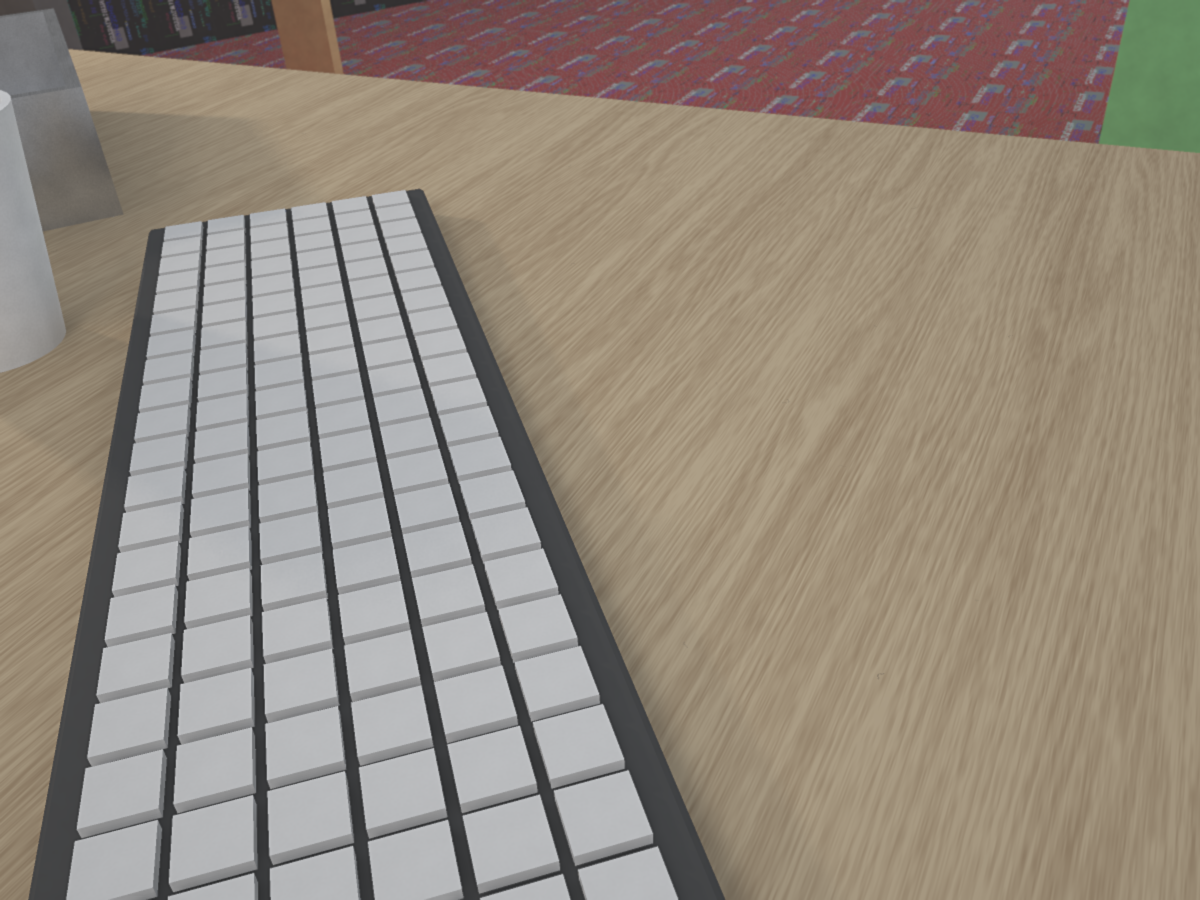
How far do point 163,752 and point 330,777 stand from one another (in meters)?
0.040

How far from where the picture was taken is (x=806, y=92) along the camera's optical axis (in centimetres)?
296.7

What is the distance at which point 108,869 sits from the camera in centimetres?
20.6

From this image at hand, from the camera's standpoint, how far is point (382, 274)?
0.430 m

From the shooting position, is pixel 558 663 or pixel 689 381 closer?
pixel 558 663

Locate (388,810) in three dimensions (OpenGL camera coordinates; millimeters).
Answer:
(-43, -73, -214)

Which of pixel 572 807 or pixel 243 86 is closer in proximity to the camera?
pixel 572 807

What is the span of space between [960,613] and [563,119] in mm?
455

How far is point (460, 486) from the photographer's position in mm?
307

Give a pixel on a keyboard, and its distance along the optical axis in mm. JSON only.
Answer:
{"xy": [341, 603], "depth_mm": 266}

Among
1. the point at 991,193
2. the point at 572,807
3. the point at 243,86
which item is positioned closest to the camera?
the point at 572,807

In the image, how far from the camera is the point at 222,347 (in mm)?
384

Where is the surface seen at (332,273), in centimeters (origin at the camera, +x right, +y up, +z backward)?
(-11.0, 7.3, -43.2)

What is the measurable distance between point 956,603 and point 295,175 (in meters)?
0.448

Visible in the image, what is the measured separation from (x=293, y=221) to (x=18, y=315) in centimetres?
12.6

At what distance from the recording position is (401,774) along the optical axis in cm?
22.1

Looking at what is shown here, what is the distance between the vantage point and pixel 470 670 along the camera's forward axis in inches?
9.75

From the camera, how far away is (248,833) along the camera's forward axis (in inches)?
8.32
